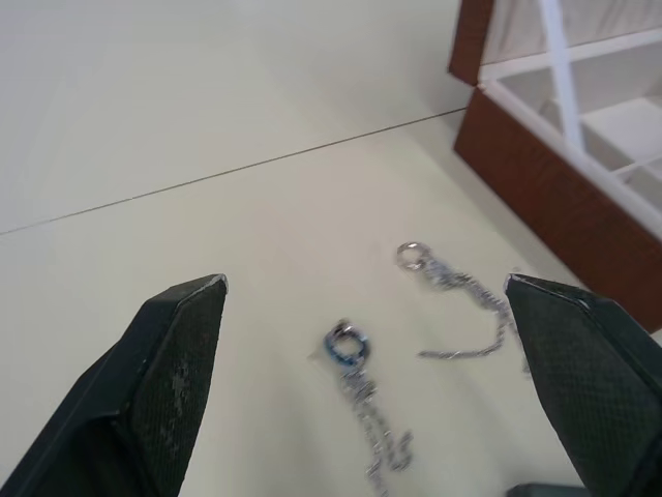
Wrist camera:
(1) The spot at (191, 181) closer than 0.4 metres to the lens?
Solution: yes
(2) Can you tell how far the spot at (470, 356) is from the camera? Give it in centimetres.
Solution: 20.2 centimetres
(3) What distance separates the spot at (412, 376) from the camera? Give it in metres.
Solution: 0.197 metres
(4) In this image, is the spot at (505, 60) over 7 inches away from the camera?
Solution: yes
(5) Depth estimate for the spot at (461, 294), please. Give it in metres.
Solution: 0.219 metres
